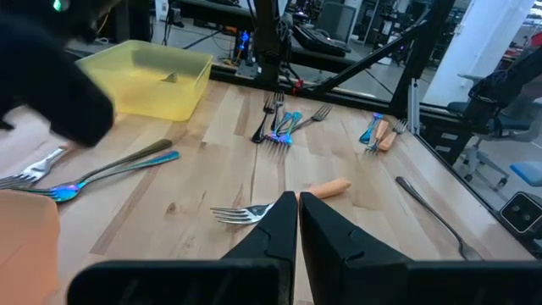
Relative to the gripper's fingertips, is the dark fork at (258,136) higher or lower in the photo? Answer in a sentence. The dark fork at (258,136) is higher in the photo.
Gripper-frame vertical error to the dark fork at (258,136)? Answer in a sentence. The TCP, moving up or down in the end effector's frame to center on the dark fork at (258,136), needs to go 7.7 cm down.
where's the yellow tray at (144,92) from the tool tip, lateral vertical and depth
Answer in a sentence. Seen from the gripper's frame, the fingertips reach the yellow tray by moving 21.8 cm left, 0.0 cm up and 34.7 cm forward.
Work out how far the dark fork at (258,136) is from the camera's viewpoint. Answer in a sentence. The picture puts the dark fork at (258,136) at a depth of 47.5 cm.
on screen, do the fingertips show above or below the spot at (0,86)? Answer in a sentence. In the picture, the fingertips are below the spot at (0,86).
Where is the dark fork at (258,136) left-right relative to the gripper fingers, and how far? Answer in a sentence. The horizontal offset in the image from the tool tip to the dark fork at (258,136) is 3.7 cm left.
